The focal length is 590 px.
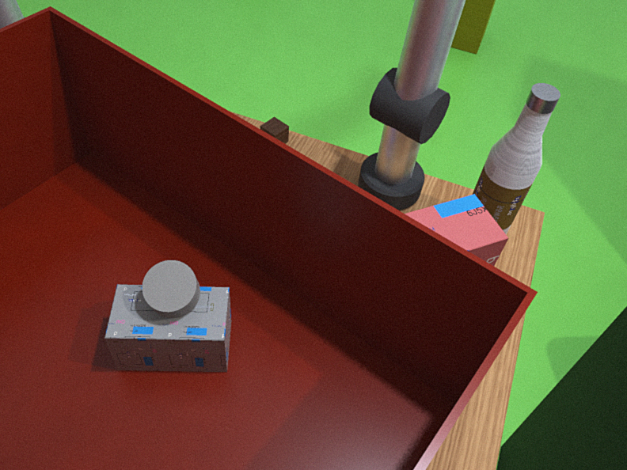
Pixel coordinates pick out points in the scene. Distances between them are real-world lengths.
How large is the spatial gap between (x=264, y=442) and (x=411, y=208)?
1.238 ft

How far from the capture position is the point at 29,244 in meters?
0.724

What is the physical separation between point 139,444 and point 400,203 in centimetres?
43.5

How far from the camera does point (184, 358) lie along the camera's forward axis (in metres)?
0.612

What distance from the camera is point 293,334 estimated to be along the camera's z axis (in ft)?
2.206

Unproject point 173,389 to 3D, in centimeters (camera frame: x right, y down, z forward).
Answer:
(-14.7, 16.2, 62.0)

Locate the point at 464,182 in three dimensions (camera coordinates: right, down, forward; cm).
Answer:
(49.4, -17.2, 193.7)

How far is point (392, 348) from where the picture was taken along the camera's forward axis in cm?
64.4

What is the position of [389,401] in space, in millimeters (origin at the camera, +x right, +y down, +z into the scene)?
(81, 177, 630)

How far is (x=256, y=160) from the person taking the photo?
58.9cm

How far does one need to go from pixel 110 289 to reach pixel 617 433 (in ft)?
2.229

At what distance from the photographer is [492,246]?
583 millimetres

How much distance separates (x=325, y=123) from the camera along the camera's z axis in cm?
207.5

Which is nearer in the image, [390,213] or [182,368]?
[390,213]

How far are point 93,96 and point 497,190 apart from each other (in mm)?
502

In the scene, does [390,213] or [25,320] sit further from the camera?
[25,320]

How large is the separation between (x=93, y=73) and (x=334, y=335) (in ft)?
1.354

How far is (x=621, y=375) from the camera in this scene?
0.839 metres

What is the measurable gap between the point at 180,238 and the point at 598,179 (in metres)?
1.691

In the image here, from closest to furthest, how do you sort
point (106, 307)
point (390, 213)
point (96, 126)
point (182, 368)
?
point (390, 213) < point (182, 368) < point (106, 307) < point (96, 126)

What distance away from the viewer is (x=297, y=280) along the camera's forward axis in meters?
0.684

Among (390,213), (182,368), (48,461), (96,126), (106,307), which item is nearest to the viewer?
(390,213)
